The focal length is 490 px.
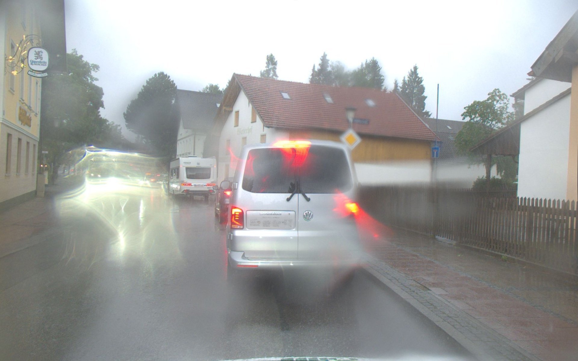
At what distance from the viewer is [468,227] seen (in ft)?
33.5

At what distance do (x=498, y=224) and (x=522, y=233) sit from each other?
78 cm

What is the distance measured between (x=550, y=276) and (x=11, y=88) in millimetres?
16776

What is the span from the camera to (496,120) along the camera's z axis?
3151 centimetres

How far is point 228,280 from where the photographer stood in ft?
19.9

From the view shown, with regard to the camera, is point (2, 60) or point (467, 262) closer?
point (467, 262)

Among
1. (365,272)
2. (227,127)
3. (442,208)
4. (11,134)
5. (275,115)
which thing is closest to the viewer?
(365,272)

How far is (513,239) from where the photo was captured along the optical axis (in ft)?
28.2

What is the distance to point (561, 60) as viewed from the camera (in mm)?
11090

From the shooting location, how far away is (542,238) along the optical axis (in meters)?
7.80

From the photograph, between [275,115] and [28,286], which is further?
[275,115]

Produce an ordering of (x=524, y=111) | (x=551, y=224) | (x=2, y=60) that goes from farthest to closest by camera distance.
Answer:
(x=524, y=111) → (x=2, y=60) → (x=551, y=224)

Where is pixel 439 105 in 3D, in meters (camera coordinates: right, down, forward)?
(8.33, -3.90, 27.70)

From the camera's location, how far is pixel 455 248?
33.8 feet

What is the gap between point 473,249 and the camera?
386 inches

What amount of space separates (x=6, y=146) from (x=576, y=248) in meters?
16.5

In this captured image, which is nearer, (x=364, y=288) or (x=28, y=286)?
(x=364, y=288)

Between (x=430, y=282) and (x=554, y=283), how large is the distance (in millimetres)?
1860

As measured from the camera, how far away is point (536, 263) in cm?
789

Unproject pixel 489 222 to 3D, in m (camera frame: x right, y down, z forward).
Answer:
(3.82, 0.84, 9.47)

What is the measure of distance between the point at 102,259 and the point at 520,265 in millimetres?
7383

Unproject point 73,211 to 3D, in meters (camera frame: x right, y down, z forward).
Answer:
(-8.46, 1.24, 18.64)

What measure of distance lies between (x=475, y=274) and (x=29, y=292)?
624 cm
